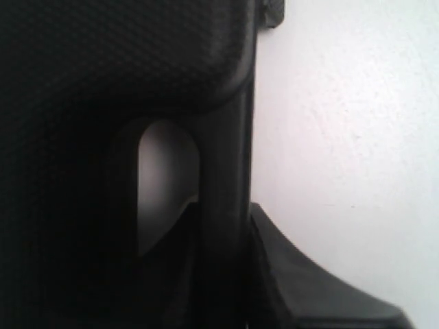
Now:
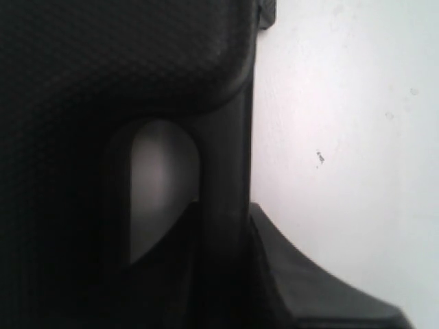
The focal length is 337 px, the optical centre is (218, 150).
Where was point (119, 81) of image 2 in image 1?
moved
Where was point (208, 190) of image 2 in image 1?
moved
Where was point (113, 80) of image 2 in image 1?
moved
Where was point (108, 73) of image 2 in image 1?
moved
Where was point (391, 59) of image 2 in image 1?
out of view
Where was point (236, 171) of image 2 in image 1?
moved
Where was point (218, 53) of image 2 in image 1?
moved
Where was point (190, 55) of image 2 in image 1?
moved
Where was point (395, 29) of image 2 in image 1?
out of view
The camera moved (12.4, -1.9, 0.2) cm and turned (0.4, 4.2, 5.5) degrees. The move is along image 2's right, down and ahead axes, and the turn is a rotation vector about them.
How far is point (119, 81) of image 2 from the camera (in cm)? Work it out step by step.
In image 1: it moved, so can't triangulate
Depth by eye ≈ 6.9 cm
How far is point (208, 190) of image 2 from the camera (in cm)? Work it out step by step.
In image 1: it moved, so can't triangulate
Depth by eye ≈ 8.6 cm
